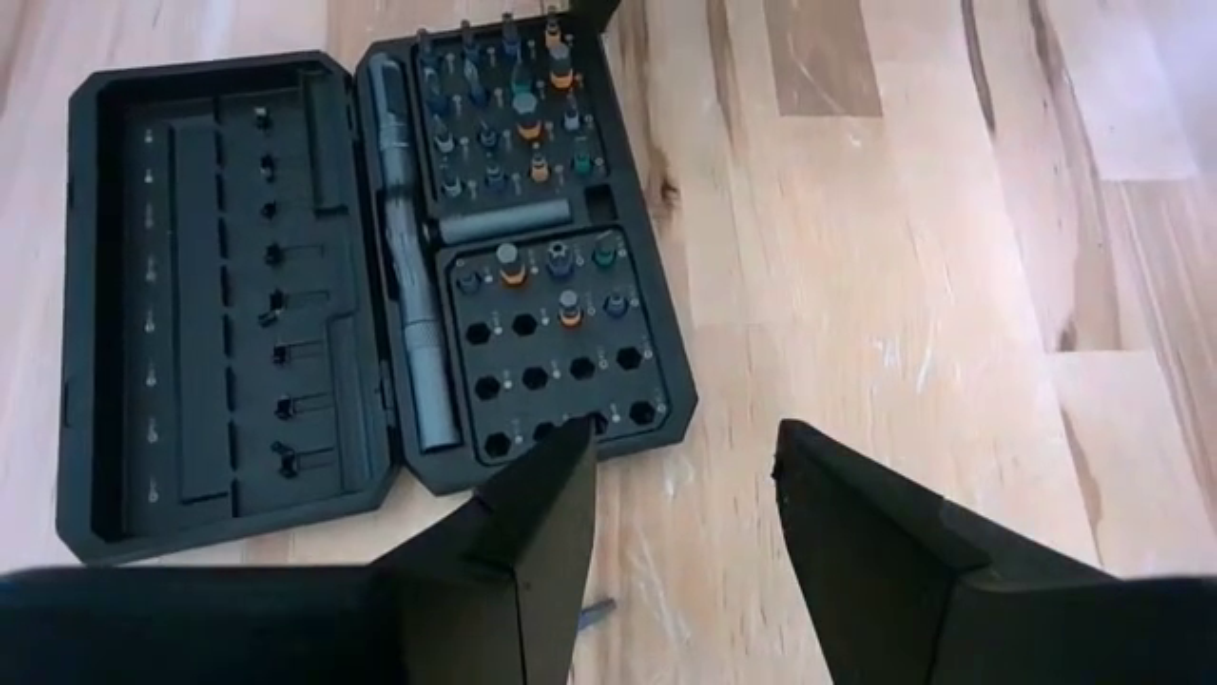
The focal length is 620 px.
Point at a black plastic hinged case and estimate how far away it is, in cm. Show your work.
Location: (238, 430)
Edge pixels: (65, 326), (644, 207)
Size in pixels = sqrt((644 - 65)^2 + (326 - 207)^2) = 591 px
Real size ≈ 18.1 cm
Distance = focal length * real size / size in pixels = 620 * 18.1 / 591 = 19.0 cm
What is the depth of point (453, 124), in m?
0.214
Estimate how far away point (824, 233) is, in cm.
23.0
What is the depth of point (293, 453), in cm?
18.2
